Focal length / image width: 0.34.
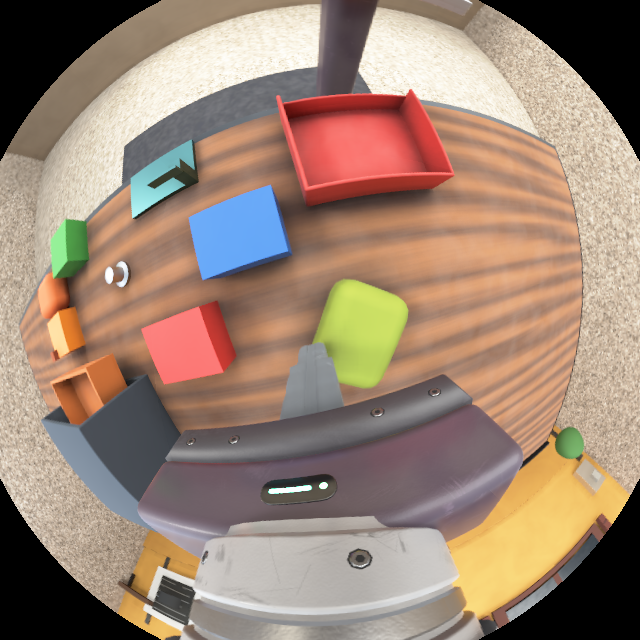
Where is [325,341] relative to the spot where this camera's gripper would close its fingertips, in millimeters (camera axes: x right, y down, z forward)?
(9, -13, 7)

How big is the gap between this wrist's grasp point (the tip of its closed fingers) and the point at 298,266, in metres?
0.099

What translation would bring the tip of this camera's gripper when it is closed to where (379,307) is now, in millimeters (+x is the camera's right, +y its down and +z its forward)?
(56, -42, -2)

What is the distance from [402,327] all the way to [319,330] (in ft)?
0.256

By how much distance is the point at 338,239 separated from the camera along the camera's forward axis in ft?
0.717

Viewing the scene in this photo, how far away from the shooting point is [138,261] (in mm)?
209

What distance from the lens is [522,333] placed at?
0.257 m

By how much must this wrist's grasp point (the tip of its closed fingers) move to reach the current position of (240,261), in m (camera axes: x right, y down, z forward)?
(-0.066, -0.083, -0.007)

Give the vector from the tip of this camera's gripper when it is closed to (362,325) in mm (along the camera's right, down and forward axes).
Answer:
(41, -27, 0)

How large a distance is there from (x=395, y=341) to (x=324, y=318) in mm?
70

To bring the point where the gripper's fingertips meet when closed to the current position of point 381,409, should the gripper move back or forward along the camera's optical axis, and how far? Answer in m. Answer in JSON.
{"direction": "back", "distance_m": 0.120}

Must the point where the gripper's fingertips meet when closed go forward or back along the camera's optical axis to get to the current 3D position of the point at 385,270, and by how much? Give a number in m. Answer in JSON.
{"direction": "forward", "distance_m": 0.045}

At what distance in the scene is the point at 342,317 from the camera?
0.598 feet

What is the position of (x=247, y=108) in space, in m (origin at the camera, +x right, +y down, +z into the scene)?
(-0.414, -1.209, 0.751)

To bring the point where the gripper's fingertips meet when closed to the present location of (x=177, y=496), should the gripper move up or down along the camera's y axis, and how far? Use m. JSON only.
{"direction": "down", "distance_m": 0.019}

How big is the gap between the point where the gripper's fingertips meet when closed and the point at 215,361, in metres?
0.102

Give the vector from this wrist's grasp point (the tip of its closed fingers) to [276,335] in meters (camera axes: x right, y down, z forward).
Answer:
(-0.045, -0.014, 0.056)

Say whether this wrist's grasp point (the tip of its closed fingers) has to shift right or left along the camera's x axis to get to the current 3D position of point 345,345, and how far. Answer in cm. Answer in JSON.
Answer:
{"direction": "right", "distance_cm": 2.7}

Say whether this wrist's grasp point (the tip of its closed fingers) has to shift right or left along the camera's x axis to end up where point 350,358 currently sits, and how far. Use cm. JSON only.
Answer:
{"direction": "right", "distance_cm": 3.2}

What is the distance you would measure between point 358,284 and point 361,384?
3.73 inches
